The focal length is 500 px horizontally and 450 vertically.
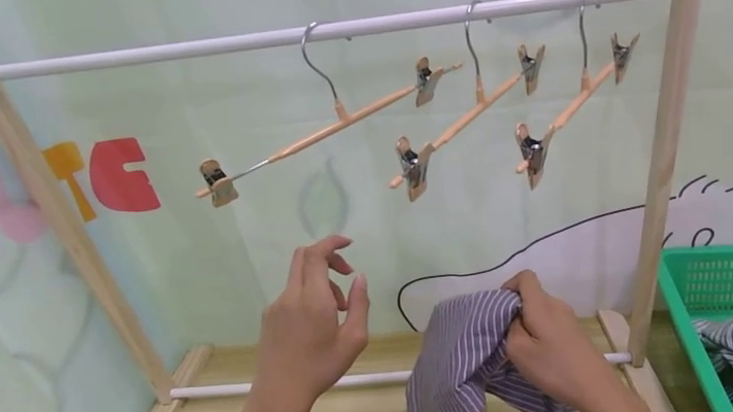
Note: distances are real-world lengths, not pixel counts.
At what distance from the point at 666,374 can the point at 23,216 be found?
0.717 metres

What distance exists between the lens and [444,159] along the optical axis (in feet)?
1.981

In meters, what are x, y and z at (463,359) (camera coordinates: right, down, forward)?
(0.080, 0.141, 0.400)

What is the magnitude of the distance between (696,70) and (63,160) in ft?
2.244

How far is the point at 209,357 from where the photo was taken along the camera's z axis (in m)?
0.722

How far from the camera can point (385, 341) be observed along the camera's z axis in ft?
2.346

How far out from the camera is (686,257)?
24.24 inches

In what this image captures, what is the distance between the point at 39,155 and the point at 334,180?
0.943 feet

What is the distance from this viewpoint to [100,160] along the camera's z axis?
620 mm

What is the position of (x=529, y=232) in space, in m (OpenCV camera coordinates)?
(0.205, 0.037, 0.618)

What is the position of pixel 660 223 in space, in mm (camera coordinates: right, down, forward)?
(289, 18, 472)

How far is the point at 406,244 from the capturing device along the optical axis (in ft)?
2.145

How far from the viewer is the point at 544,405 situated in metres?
0.417

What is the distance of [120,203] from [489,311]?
47.1 centimetres

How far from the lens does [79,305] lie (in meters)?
0.551

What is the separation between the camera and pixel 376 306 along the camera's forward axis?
697 mm
